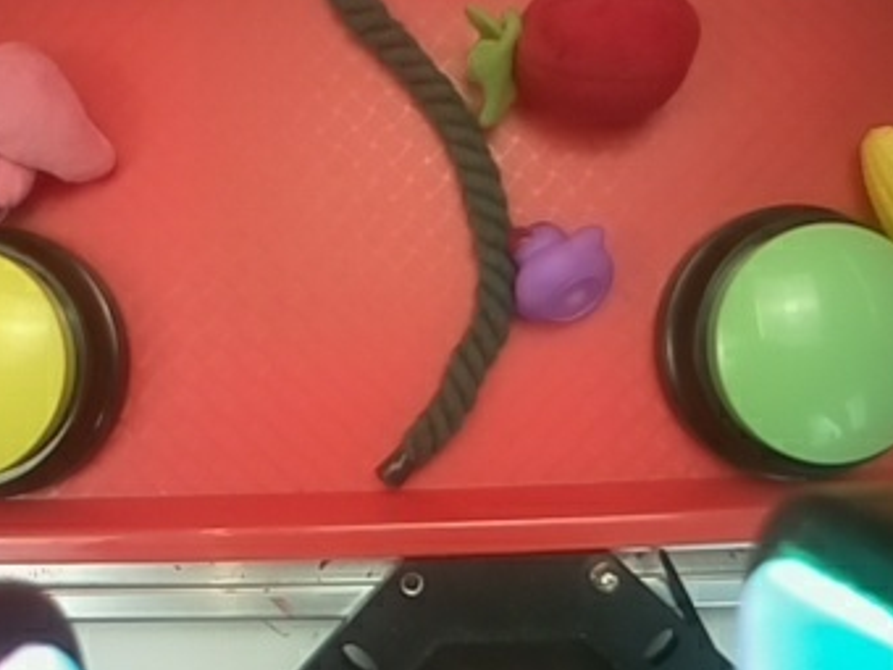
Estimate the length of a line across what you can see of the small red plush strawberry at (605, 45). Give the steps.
Physical size ≈ 6.6 cm
Edge pixels: (473, 48), (696, 44)
Size in pixels = √((696 - 473)² + (48 - 44)²) = 223 px
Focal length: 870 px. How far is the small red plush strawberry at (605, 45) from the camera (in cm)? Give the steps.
Depth = focal length × physical size / size in pixels = 870 × 6.6 / 223 = 25.7 cm
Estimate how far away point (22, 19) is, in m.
0.287
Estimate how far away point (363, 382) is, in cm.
28.4
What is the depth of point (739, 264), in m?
0.256
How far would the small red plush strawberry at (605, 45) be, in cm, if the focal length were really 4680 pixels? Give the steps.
Depth = focal length × physical size / size in pixels = 4680 × 6.6 / 223 = 138.5 cm
